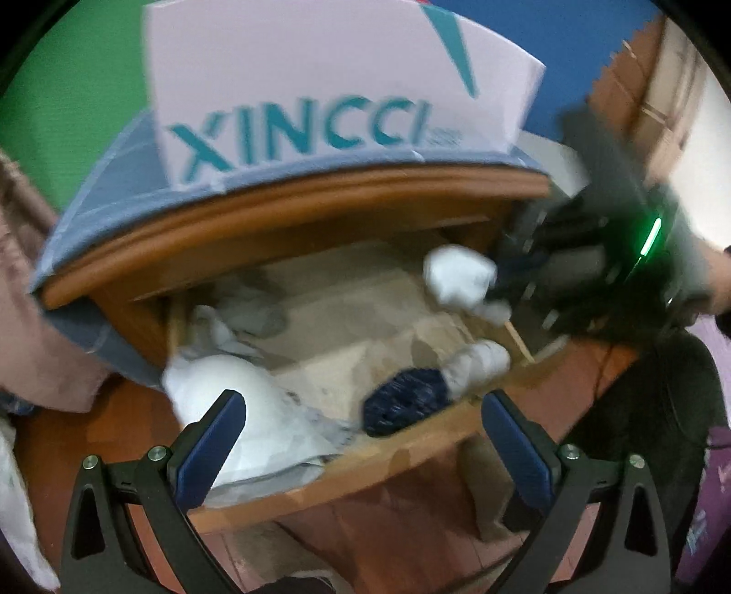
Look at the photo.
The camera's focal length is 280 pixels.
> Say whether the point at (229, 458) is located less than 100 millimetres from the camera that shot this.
No
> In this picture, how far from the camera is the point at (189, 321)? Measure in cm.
29.8 centimetres
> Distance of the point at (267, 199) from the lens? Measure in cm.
14.0 centimetres
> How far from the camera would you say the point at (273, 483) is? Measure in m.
0.172 metres
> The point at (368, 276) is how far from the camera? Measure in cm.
40.0 centimetres
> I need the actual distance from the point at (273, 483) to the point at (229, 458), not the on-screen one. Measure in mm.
39 millimetres
